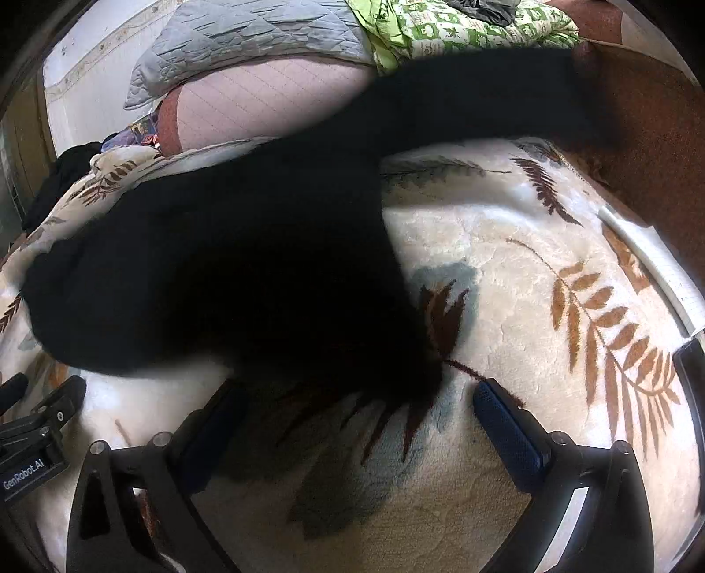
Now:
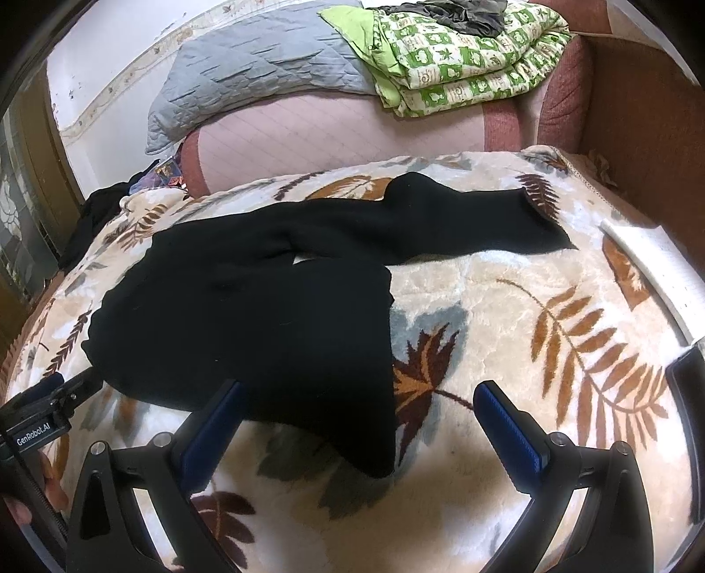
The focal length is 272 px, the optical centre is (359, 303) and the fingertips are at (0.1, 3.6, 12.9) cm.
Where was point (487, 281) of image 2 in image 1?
[495, 240]
